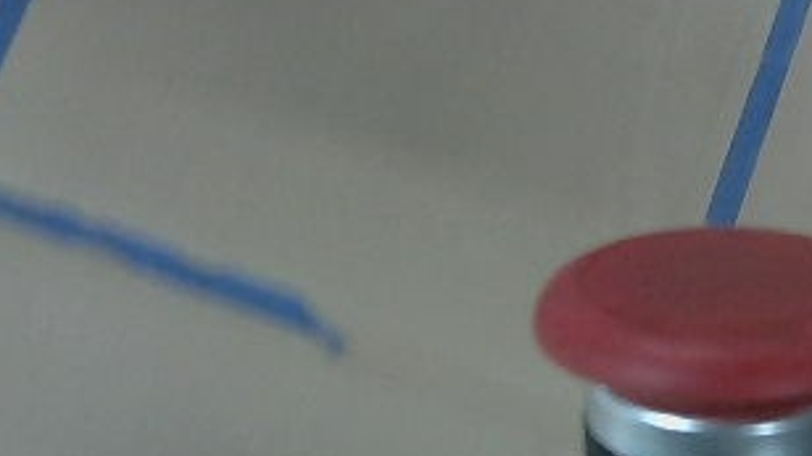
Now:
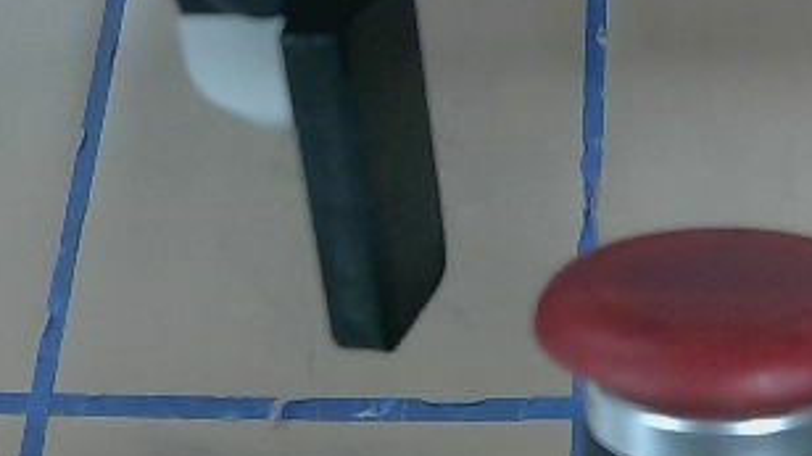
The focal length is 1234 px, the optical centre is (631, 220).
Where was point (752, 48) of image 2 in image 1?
out of view
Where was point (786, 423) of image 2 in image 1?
moved
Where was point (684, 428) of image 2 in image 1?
moved
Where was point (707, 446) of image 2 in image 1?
moved
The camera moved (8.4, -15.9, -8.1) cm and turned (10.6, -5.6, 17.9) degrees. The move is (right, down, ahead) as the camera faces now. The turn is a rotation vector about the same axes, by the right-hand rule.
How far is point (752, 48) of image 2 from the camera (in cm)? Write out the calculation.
Match in image 1: out of view, so can't triangulate
Depth by eye ≈ 53.8 cm
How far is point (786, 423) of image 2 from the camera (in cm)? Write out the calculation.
Match in image 1: it moved, so can't triangulate
Depth by eye ≈ 13.9 cm
